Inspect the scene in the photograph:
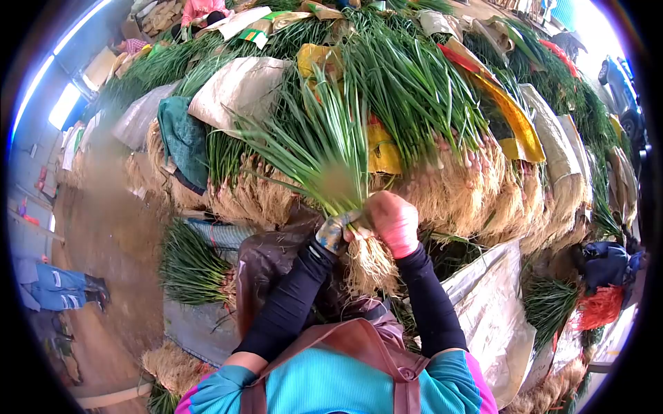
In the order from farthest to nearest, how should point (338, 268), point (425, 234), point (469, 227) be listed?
point (425, 234) → point (469, 227) → point (338, 268)

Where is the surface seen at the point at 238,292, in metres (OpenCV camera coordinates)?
(-0.199, 0.196, 0.392)

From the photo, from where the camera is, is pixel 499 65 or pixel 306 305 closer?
pixel 306 305

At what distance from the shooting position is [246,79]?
0.652m

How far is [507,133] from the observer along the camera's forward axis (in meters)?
0.401

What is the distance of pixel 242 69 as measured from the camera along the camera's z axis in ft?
2.214

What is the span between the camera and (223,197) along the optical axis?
59.8cm

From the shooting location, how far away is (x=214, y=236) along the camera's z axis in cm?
78.3

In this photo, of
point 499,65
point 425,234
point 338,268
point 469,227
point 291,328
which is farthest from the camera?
point 499,65

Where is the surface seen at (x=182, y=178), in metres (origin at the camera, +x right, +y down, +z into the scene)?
(-0.542, -0.082, 0.628)

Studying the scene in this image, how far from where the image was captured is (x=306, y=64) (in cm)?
54.1

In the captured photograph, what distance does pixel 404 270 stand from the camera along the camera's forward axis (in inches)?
14.04

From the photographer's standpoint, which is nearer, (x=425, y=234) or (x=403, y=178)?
(x=403, y=178)

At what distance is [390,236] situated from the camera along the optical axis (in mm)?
353

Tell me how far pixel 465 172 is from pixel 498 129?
0.650 feet

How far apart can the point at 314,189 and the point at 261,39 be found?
1.031m

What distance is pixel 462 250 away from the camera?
721mm

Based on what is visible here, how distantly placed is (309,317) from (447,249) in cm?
55.0

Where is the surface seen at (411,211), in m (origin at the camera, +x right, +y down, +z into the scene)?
(0.141, 0.019, 0.357)

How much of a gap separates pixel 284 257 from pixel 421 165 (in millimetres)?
375

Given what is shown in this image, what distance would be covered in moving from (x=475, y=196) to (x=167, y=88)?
155.8cm

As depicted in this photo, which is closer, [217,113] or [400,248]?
[400,248]

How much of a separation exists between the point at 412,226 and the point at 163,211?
3.917 feet
